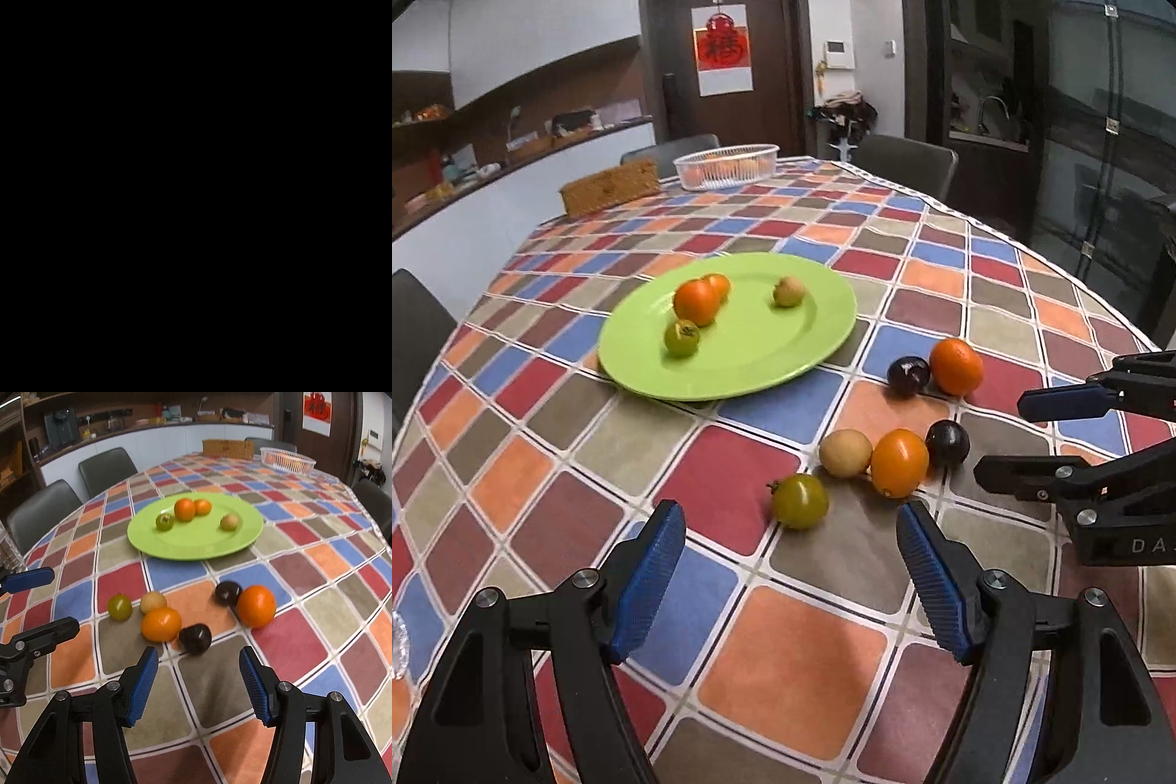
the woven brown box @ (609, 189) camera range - 29.6 inches
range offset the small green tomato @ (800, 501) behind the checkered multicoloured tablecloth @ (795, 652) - 1.4 inches
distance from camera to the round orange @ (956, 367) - 8.6 inches
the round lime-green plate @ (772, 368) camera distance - 9.8 inches
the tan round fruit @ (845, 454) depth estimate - 7.4 inches
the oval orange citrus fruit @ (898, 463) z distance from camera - 6.9 inches
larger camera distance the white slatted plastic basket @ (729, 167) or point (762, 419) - The white slatted plastic basket @ (729, 167)
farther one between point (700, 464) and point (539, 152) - Point (539, 152)
